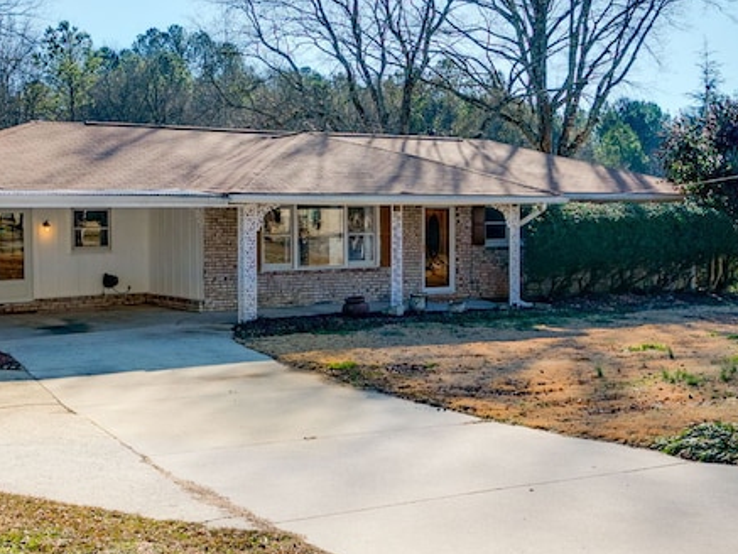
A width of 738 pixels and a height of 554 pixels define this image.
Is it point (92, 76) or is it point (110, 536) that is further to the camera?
point (92, 76)

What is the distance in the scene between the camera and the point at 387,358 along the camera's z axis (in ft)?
40.4

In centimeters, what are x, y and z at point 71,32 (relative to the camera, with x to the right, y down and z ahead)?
(-1347, -1105, 4140)

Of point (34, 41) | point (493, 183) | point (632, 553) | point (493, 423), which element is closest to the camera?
point (632, 553)

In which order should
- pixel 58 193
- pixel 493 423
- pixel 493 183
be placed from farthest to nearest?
pixel 493 183
pixel 58 193
pixel 493 423

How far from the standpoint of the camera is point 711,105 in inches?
981

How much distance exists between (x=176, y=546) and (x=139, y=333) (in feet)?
31.3

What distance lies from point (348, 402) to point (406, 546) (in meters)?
4.36

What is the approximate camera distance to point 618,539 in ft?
18.4

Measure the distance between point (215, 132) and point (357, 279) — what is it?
540 centimetres

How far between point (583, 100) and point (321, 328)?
22.6 m

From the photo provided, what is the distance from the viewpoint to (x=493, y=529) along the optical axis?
5.78m

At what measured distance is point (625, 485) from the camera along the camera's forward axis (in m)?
6.75

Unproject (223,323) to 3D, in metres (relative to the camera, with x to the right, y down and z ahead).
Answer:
(-2.42, 0.74, 15.71)

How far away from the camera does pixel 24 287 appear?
17378 millimetres

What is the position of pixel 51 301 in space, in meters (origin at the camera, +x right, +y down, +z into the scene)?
(-6.01, 0.45, 17.70)

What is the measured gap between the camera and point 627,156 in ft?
200

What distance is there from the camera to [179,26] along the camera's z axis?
47018 mm

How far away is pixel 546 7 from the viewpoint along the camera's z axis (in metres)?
32.8

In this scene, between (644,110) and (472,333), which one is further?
(644,110)

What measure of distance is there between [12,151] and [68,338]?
15.2 ft

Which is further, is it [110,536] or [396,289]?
[396,289]

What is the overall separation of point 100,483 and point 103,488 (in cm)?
15
